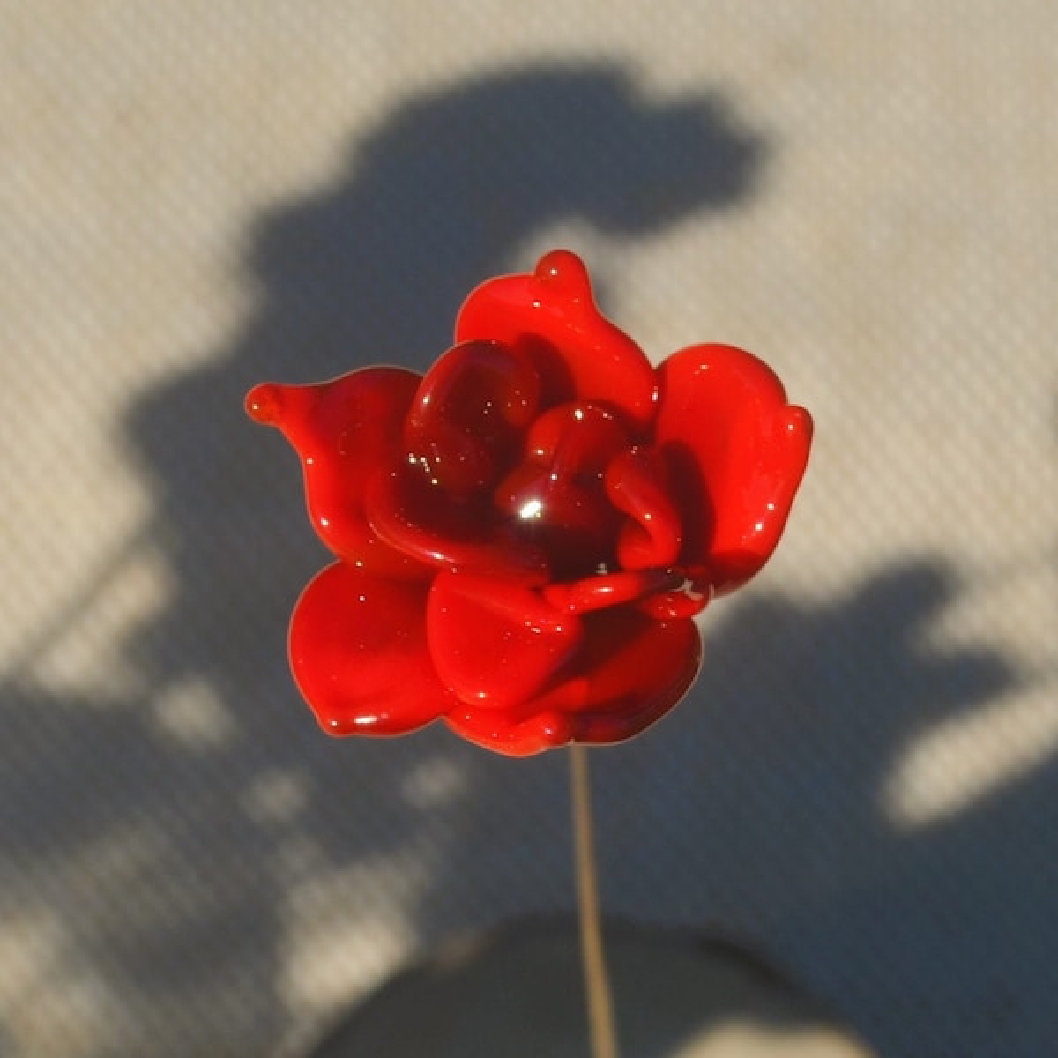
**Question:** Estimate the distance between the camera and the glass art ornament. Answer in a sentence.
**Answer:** Along the camera's viewing axis, the glass art ornament is 143mm out.

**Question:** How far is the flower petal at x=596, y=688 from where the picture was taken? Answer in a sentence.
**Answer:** The distance from the camera to the flower petal at x=596, y=688 is 140mm.

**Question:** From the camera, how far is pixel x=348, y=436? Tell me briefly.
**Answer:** The camera is separated from pixel x=348, y=436 by 142mm.

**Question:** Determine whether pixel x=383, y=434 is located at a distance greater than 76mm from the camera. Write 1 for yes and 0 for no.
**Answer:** 1

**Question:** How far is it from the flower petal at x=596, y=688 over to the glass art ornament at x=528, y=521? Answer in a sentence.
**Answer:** In the real scene, the flower petal at x=596, y=688 and the glass art ornament at x=528, y=521 are separated by 13mm, point to point.

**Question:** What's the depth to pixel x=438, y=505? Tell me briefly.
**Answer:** The camera is separated from pixel x=438, y=505 by 143mm.

